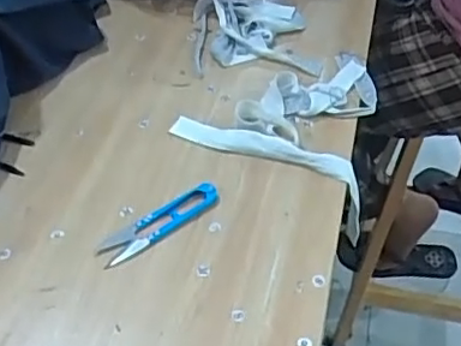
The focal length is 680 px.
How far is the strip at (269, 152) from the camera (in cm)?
71.5
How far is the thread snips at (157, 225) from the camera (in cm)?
61.8
